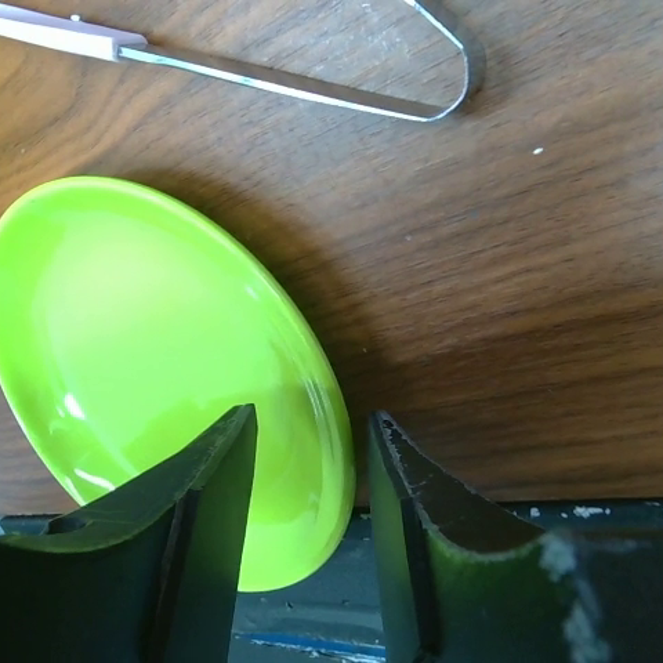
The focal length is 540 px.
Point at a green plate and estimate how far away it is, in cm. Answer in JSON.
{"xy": [134, 323], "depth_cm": 17.9}
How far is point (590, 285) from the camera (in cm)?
11.7
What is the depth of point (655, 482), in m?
0.129
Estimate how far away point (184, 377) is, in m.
0.180
